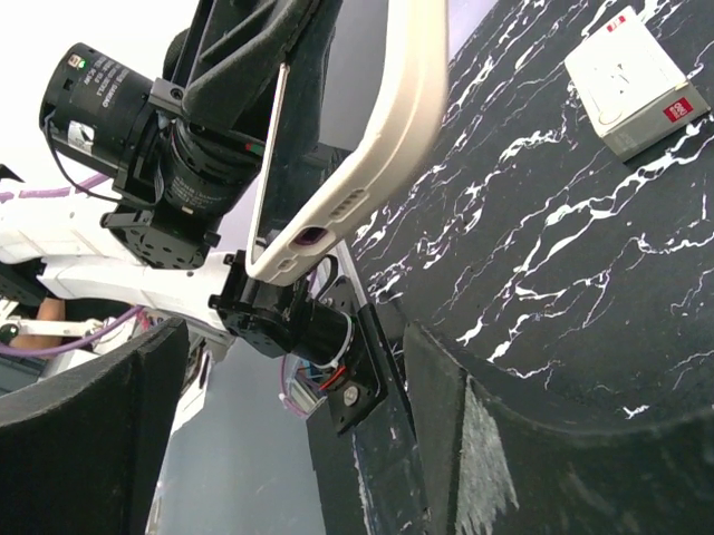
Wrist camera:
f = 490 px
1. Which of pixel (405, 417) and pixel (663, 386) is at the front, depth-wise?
Pixel (663, 386).
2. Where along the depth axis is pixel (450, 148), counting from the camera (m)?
Around 0.546 m.
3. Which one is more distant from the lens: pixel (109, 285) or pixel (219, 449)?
Pixel (219, 449).
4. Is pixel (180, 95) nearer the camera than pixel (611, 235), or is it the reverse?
Pixel (180, 95).
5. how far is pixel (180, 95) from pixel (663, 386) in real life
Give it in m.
Around 0.277 m.
